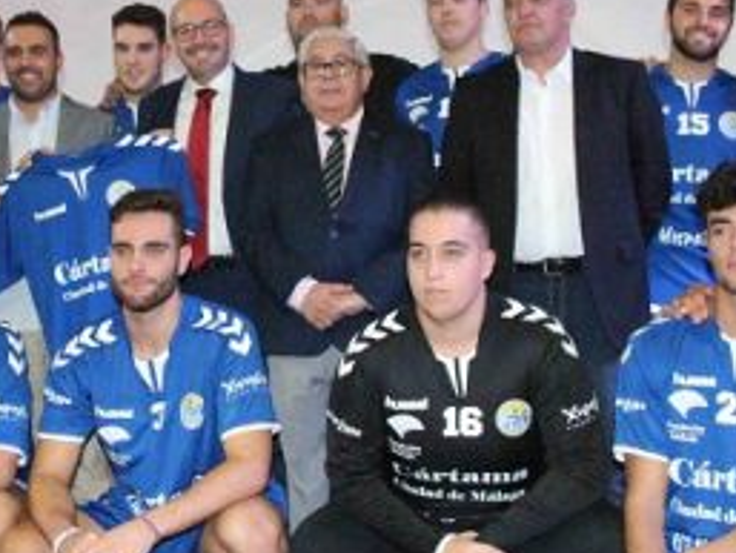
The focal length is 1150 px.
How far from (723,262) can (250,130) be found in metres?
1.72

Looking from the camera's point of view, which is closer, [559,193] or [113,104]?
[559,193]

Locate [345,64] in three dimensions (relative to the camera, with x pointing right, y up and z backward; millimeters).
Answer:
(-71, 654, -3502)

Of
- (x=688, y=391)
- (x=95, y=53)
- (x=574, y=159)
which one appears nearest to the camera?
(x=688, y=391)

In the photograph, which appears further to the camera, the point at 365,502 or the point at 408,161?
the point at 408,161

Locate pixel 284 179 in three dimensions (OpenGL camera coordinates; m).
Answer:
(-0.26, 0.30, -3.54)

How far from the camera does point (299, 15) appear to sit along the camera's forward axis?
13.9 feet

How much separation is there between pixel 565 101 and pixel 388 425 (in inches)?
46.2

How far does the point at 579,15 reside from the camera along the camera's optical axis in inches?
222

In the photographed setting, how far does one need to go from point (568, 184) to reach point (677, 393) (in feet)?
2.83

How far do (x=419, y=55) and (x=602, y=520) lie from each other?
337cm

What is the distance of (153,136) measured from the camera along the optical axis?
3798 millimetres

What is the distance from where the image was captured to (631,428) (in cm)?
274

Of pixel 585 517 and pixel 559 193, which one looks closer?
pixel 585 517

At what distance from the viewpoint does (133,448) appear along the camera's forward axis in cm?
317

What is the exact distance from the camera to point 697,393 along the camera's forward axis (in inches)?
109

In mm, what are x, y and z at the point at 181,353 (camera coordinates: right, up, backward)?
(-512, -209, -3158)

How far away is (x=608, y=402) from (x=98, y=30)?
3.81 m

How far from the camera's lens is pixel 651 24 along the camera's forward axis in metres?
5.63

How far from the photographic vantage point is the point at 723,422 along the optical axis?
9.01ft

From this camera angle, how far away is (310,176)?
11.6ft

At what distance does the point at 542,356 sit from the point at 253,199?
1.13m

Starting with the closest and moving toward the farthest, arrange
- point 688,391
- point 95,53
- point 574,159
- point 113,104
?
point 688,391 → point 574,159 → point 113,104 → point 95,53
